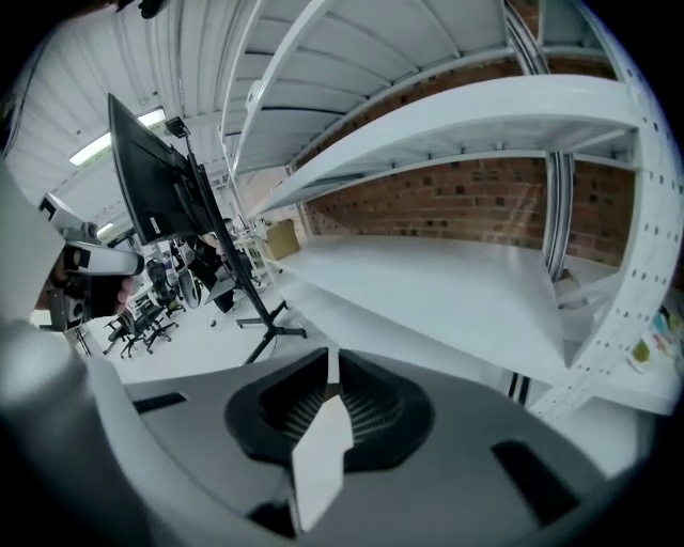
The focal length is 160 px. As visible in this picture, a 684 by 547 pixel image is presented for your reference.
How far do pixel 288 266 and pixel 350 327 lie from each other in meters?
0.549

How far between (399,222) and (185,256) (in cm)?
202.5

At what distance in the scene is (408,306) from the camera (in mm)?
419

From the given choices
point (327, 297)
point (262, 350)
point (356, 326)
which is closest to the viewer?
point (356, 326)

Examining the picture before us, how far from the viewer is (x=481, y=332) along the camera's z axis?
0.269m

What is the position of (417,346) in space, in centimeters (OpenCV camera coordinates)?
(41.3, 37.0, 71.8)

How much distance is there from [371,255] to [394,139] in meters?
0.612

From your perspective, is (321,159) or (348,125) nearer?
(321,159)

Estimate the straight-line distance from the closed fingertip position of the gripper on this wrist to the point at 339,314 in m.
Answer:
1.039

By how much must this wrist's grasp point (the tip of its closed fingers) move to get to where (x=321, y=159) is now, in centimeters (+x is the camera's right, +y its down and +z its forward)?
(-2.9, -34.6, 25.9)

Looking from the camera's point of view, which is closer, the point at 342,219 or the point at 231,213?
the point at 342,219

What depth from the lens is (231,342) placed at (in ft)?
4.528

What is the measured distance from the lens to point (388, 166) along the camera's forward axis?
0.723 metres

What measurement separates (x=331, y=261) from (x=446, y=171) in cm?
75.8

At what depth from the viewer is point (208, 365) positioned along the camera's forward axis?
1.127m

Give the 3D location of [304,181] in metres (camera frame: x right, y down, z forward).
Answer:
(-0.097, -0.290, 0.463)

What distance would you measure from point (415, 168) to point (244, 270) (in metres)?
1.218

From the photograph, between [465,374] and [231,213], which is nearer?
[465,374]

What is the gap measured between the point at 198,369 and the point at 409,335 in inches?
70.56

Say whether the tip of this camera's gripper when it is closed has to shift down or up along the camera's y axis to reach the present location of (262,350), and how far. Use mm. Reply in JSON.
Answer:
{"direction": "down", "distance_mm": 541}

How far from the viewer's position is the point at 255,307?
1.127 m

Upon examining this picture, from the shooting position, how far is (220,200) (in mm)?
4205

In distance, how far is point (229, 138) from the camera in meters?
2.261

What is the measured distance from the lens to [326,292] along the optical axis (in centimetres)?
142.7

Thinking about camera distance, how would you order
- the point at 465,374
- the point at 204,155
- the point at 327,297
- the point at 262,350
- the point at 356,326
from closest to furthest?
the point at 465,374, the point at 356,326, the point at 262,350, the point at 327,297, the point at 204,155

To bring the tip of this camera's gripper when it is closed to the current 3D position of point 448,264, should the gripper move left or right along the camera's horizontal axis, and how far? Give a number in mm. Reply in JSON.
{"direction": "right", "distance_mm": 437}

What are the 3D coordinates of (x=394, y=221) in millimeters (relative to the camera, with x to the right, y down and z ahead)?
(394, -340, 1003)
